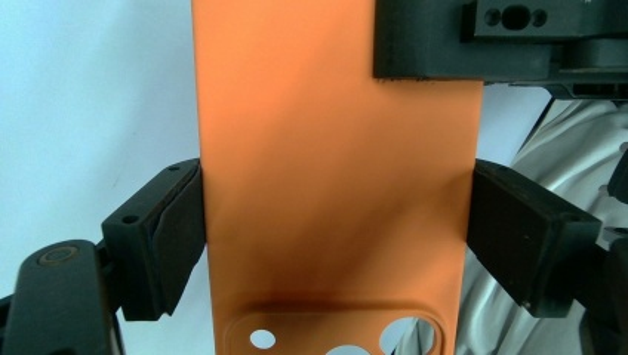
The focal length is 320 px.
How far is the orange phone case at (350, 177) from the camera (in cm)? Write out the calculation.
Real size: about 6.9 cm
Endpoints: (203, 177), (471, 177)
Size in the image = 471 - 203 = 268 px
Depth = focal length * real size / size in the image = 320 * 6.9 / 268 = 8.2 cm
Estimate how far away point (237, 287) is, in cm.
8.7
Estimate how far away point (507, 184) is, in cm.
7.2
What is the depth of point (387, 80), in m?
0.077
